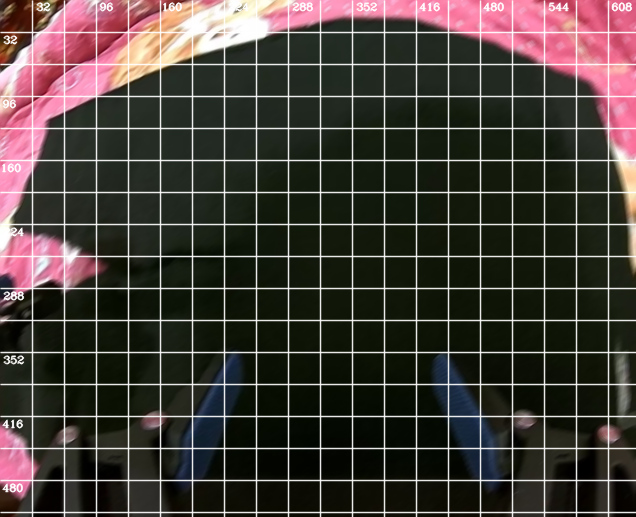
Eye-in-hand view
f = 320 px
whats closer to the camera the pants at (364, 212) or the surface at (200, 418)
The surface at (200, 418) sits closer.
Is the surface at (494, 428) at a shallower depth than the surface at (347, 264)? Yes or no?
yes
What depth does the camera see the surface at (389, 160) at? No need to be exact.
It's roughly 17 centimetres from the lens.
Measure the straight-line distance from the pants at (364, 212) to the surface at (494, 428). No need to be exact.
approx 12 centimetres
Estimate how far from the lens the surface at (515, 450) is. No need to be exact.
Maybe 6 centimetres.
